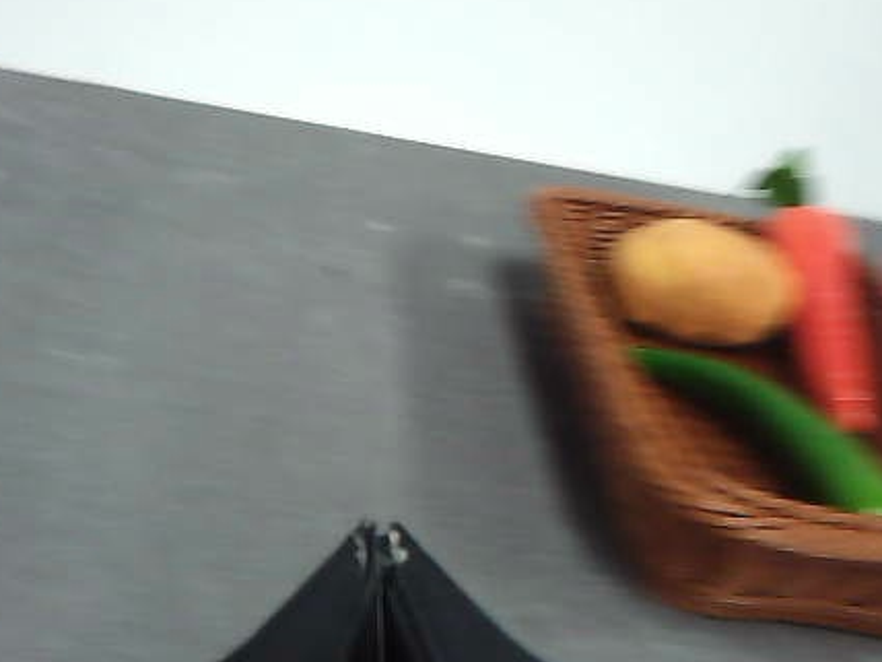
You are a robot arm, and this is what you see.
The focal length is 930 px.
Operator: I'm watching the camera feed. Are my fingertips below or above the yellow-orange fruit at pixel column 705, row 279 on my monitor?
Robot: below
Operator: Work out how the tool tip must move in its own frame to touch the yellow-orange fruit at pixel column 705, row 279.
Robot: 0.160 meters to the right, 0.050 meters down, 0.332 meters forward
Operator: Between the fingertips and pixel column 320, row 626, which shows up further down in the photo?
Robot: pixel column 320, row 626
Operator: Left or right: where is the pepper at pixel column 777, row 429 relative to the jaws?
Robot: right
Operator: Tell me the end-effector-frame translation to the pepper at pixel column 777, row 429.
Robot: 0.163 meters to the right, 0.088 meters down, 0.237 meters forward
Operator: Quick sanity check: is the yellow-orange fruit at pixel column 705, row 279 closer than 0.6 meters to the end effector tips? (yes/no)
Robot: yes
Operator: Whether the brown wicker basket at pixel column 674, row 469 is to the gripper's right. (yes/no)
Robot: yes
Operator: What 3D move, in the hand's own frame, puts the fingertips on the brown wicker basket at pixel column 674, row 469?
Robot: 0.091 meters to the right, 0.059 meters down, 0.145 meters forward
